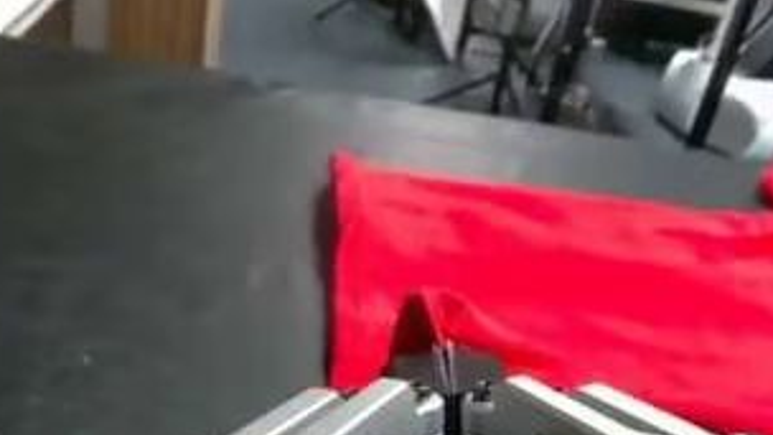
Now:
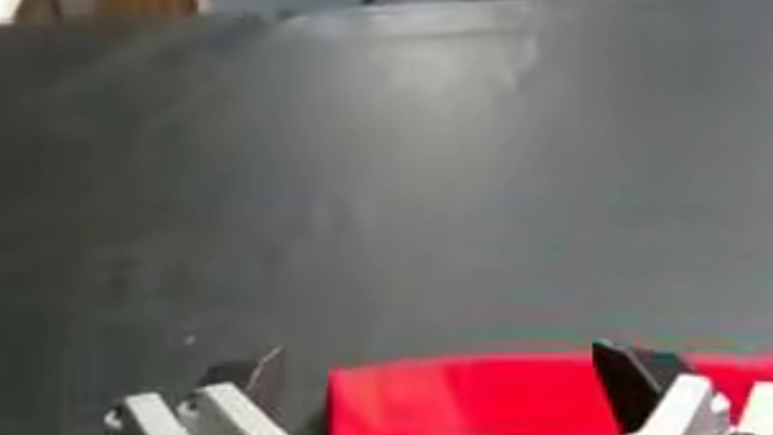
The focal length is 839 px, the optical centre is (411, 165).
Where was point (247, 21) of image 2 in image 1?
[238, 84]
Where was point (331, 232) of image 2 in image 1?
[268, 289]
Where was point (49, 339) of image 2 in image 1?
out of view
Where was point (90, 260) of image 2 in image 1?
[9, 263]
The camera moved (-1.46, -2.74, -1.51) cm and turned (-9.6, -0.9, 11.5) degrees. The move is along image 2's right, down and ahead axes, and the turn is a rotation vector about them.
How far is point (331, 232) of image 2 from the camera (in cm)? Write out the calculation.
Same point in image 1: (268, 289)
Lens distortion: small
Without the rotation = (268, 289) rotated by (9.6, 0.9, -11.5) degrees = (296, 173)
Parallax in y = 173 − 232 = -59 px
Pixels from centre = 173 − 165 = 8 px
Depth = (focal length × move down − pixels from centre × move ahead) / parallax = (839 × (-2.74) − 8 × (-1.51)) / (-59) = (-2298.86 − (-12.08)) / (-59) = -2286.78 / (-59) = 38.8 cm
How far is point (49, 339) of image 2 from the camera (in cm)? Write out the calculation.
Same point in image 1: out of view, so can't triangulate
Depth ≈ 32.9 cm
